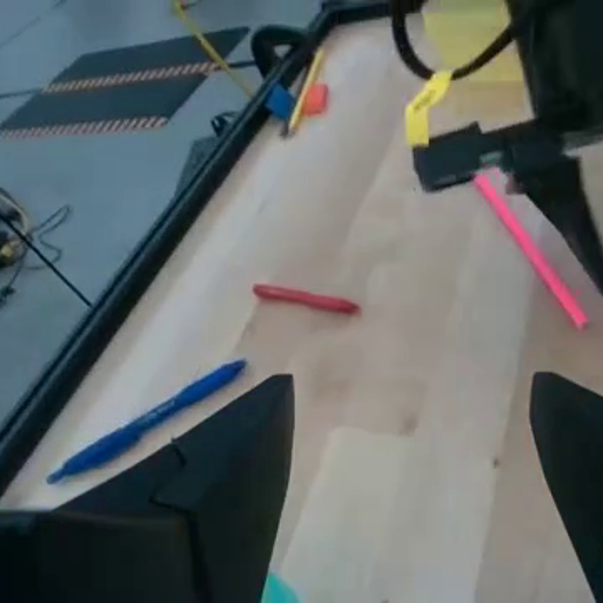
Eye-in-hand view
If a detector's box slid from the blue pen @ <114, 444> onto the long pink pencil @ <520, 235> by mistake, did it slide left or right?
Right
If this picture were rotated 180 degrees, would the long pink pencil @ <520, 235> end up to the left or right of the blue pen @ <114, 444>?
Left
